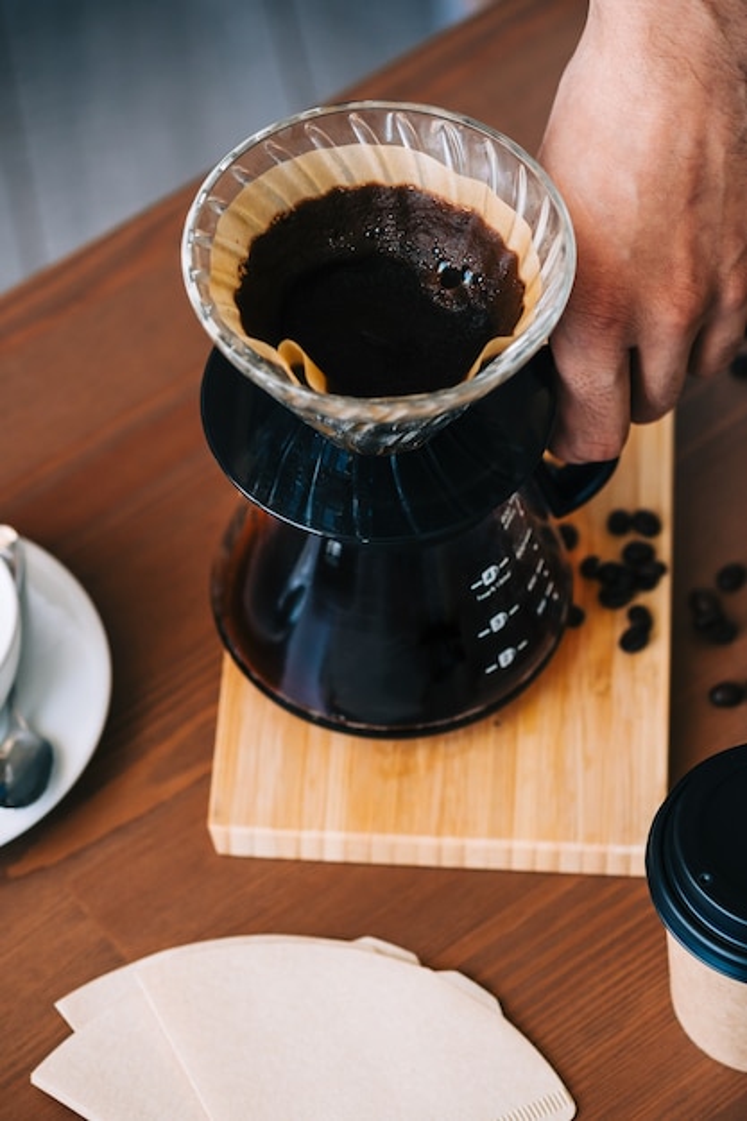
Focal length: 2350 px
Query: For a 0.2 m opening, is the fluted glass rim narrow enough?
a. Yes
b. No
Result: a
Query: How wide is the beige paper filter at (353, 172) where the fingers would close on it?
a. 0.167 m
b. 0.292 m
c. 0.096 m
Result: c
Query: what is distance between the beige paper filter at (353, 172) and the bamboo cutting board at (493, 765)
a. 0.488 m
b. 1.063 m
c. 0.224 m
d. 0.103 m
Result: c
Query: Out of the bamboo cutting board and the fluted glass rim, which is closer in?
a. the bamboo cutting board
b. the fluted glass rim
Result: b
